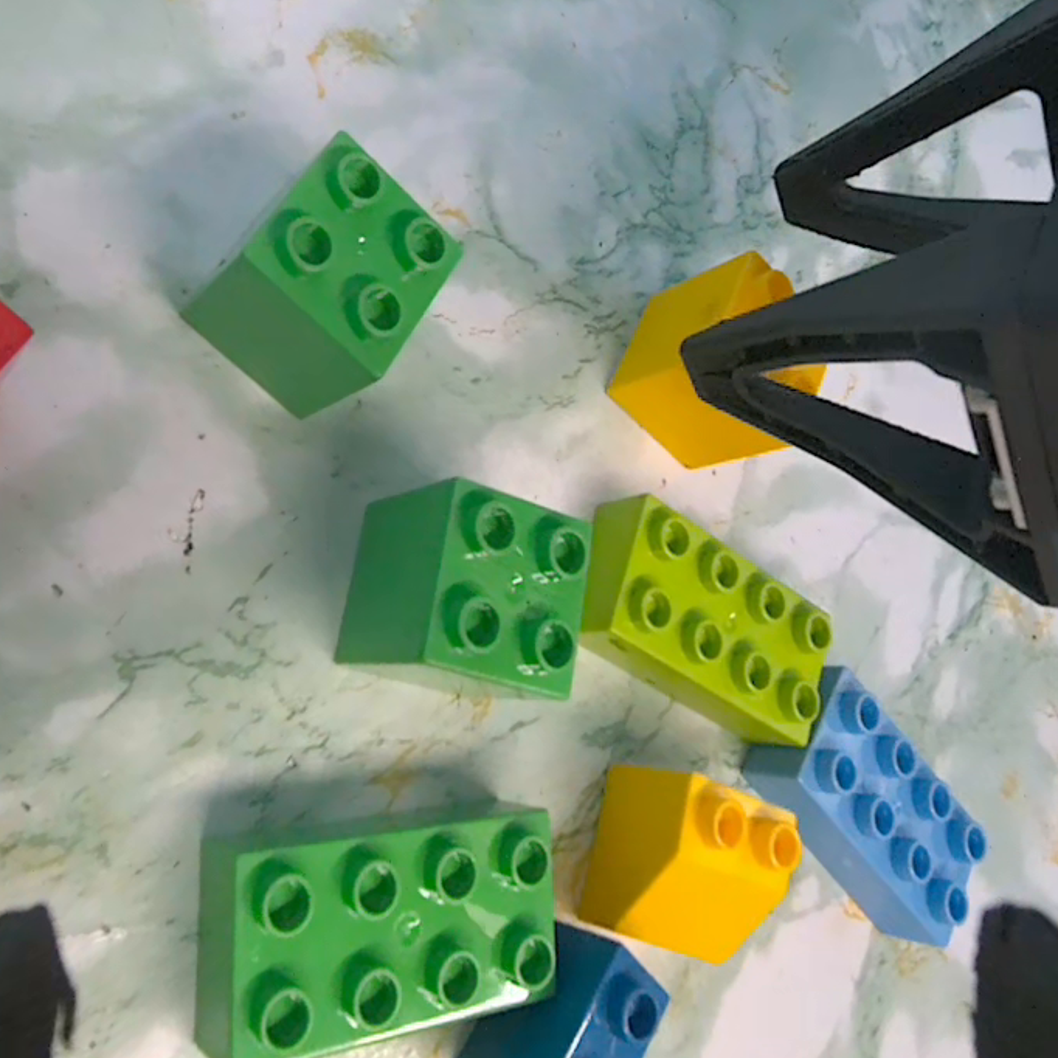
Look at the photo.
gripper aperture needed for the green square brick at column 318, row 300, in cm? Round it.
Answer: 3 centimetres.
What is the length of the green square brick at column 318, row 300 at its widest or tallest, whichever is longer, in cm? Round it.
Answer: 4 centimetres.
